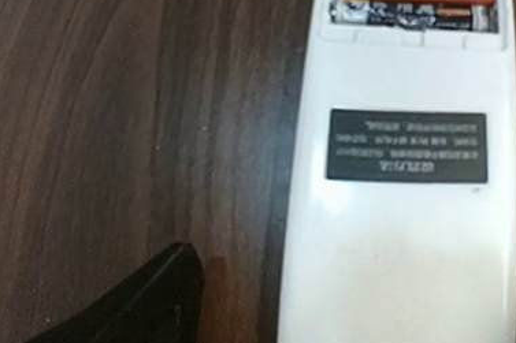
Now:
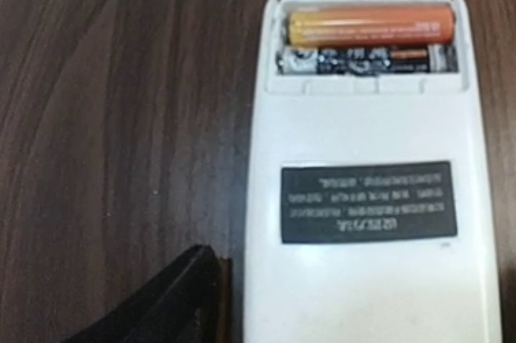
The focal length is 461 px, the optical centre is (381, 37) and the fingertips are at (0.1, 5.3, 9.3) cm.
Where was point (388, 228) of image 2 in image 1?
[426, 170]
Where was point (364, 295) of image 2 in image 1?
[399, 231]
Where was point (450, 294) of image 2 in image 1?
[478, 236]
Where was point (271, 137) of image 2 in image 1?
[322, 80]
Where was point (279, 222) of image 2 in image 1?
[326, 158]
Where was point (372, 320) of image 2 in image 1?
[404, 256]
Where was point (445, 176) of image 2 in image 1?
[480, 128]
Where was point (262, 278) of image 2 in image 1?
[305, 209]
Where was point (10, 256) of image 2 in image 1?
[56, 185]
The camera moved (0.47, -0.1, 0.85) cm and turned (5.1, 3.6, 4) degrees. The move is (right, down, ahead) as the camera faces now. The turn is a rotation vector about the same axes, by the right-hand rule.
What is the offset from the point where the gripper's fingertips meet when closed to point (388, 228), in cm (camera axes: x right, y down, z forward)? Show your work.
Match in image 1: (426, 170)
Lens distortion: noticeable, but triangulation still works here
Without the rotation = (426, 170) rotated by (-5.1, -3.6, -4) degrees = (409, 212)
Disparity in x = 409 - 388 = 21 px
Pixels from centre = 409 - 381 = 28 px
Depth = (focal length * move right - pixels from centre * move ahead) / disparity = (461 * 0.47 - 28 * 0.85) / 21 = (216.67 - 23.8) / 21 = 192.87 / 21 = 9.2 cm
Right of the camera: about 0.2 cm
Down from the camera: about 4.0 cm
From the fingertips = (right, down, depth) - fingertips = (0.2, 4.0, 9.2) - (0.1, 5.3, 9.3) = (0.1, -1.3, -0.1) cm
Between the fingers? maybe
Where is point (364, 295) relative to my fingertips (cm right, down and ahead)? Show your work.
Match in image 1: (399, 231)
Lens distortion: too large to triangulate
Depth by eye: about 8.2 cm
Right of the camera: about -0.3 cm
Down from the camera: about 5.2 cm
From the fingertips = (right, down, depth) - fingertips = (-0.3, 5.2, 8.2) - (0.1, 5.3, 9.3) = (-0.4, -0.1, -1.1) cm
Between the fingers? yes
